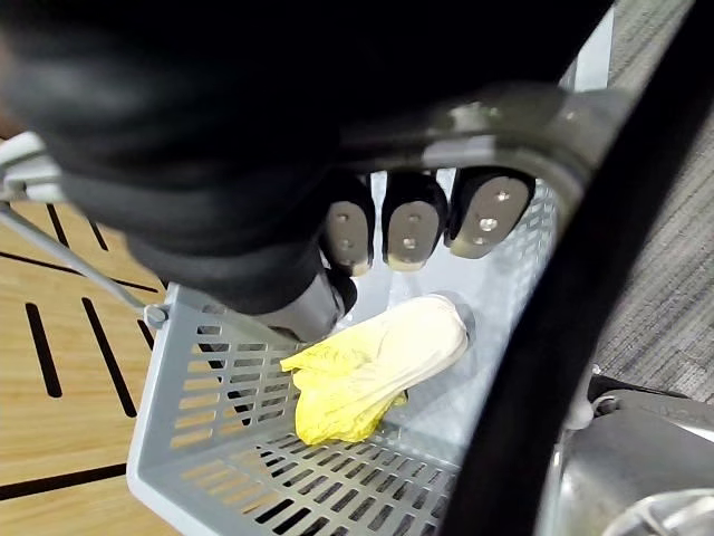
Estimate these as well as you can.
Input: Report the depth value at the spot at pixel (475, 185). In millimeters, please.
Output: 80mm
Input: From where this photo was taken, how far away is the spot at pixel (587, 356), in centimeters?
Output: 7.7cm
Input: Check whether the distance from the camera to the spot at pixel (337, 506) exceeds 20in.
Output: no
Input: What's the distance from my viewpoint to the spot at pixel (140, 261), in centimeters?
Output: 7.3cm
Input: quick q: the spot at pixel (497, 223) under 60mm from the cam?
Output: no
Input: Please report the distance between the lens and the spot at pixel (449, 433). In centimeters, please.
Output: 32.2cm
